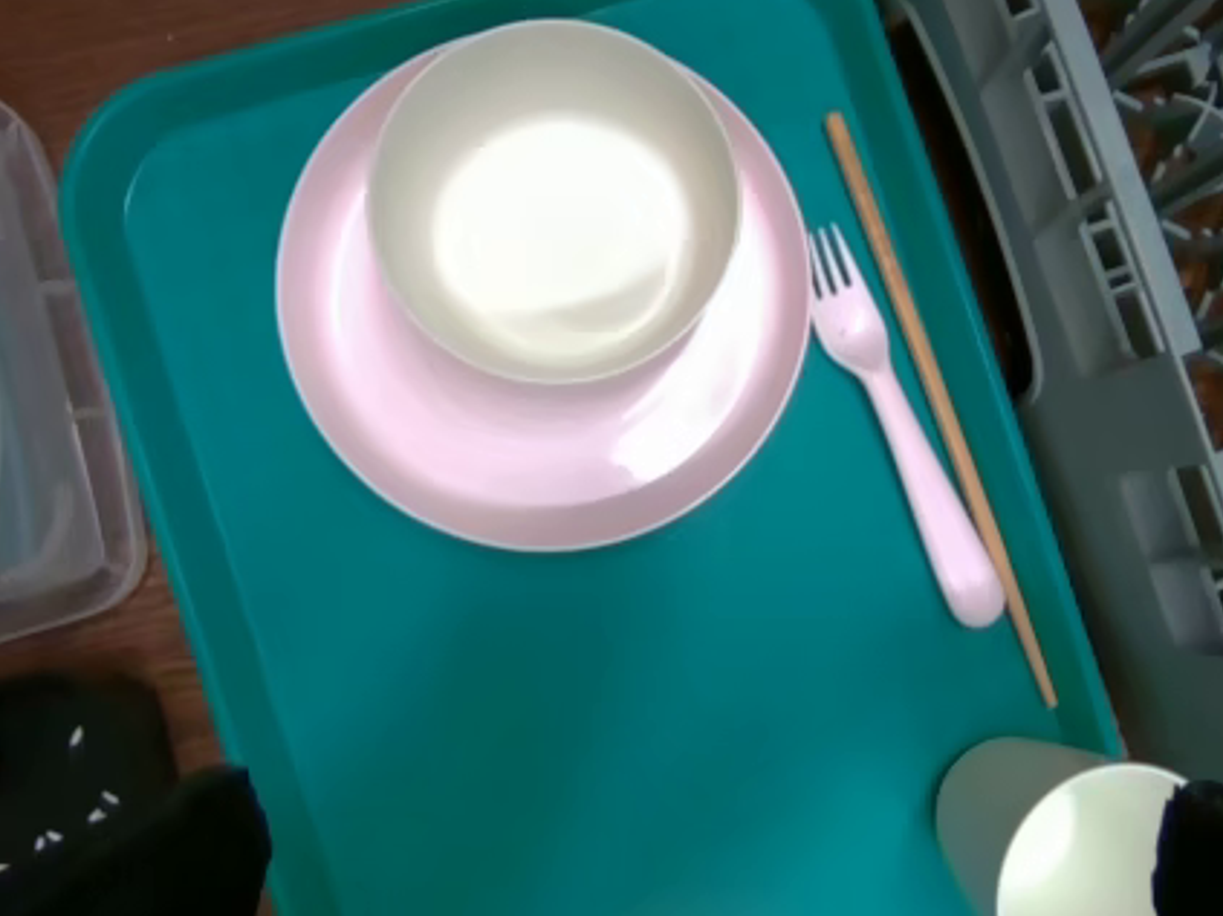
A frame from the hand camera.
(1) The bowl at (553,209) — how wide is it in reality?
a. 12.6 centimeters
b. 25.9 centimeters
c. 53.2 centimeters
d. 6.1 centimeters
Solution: a
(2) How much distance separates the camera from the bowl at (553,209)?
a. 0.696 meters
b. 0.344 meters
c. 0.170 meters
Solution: b
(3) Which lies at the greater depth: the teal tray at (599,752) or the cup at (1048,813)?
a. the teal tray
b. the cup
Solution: a
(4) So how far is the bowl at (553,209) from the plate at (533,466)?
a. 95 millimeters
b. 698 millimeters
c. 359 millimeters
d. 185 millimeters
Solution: a
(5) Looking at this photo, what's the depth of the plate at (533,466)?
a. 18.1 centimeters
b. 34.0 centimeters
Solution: b
